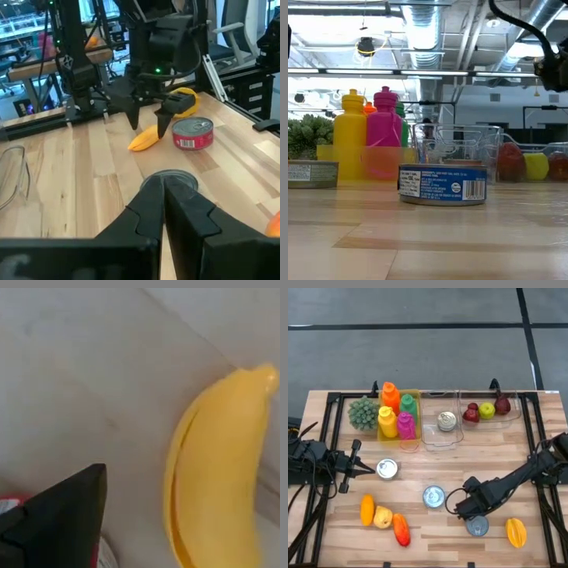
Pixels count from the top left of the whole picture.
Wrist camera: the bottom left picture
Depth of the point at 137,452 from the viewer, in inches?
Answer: 5.6 inches
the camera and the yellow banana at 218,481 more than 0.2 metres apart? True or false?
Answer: false
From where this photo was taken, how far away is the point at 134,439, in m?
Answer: 0.141 metres
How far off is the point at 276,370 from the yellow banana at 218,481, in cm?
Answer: 5.0 centimetres
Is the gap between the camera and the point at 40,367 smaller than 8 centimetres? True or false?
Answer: false
